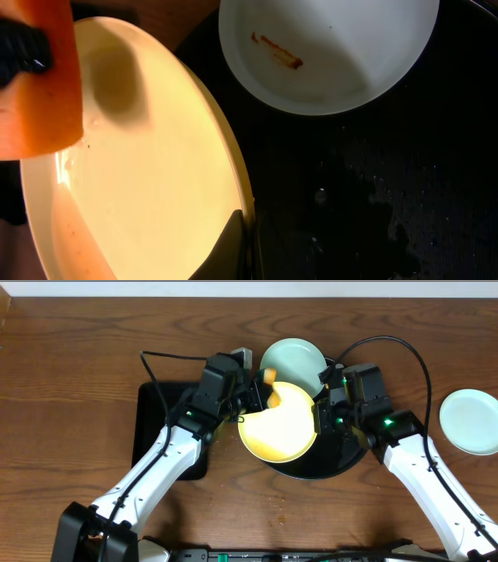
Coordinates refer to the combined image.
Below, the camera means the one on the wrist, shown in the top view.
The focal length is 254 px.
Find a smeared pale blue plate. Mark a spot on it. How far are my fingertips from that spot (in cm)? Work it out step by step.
Where the fingertips would meet: at (246, 231), depth ≈ 9.5 cm
Smeared pale blue plate: at (327, 53), depth ≈ 23.4 cm
Ahead = object depth - fingertip depth = 23.4 - 9.5 = 13.9 cm
Right of the fingertips ≈ 7.5 cm
Down from the fingertips ≈ -11.4 cm
Total distance = √(ahead² + right² + down²) = √(13.9² + 7.5² + (-11.4)²) = 19.5 cm
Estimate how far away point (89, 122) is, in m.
0.16
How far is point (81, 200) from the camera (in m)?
0.17
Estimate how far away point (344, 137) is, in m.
0.23
